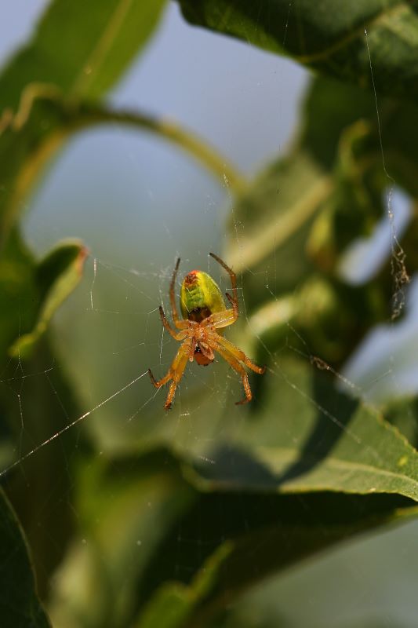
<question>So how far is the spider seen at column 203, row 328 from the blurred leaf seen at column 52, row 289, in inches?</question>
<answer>~1.3 inches</answer>
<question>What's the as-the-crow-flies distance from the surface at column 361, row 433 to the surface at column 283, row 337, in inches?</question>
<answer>~0.8 inches</answer>
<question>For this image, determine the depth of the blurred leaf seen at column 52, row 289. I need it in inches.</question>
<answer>~3.4 inches</answer>
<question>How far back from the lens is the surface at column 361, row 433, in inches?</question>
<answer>~3.3 inches</answer>
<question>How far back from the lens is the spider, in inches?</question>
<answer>~4.6 inches</answer>
